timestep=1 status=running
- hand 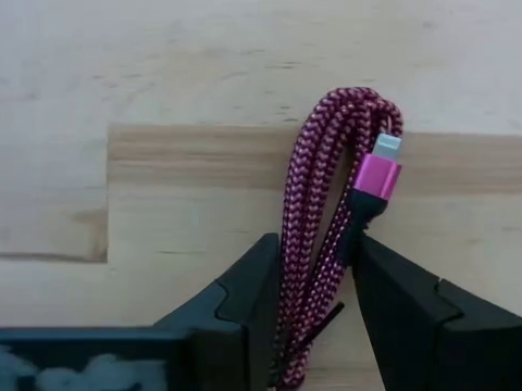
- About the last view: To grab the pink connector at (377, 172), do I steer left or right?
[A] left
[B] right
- [B] right
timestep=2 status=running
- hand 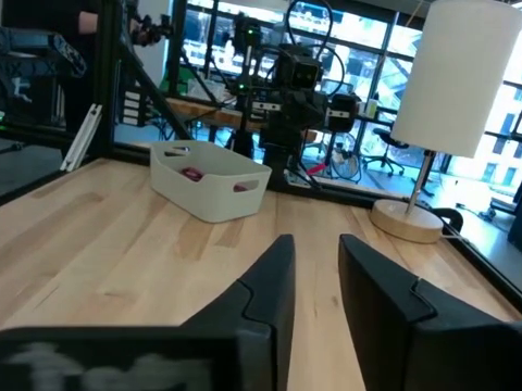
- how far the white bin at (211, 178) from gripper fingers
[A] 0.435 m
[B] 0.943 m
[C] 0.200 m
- [A] 0.435 m
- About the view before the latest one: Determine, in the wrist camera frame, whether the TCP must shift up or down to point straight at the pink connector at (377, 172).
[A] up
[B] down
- [A] up
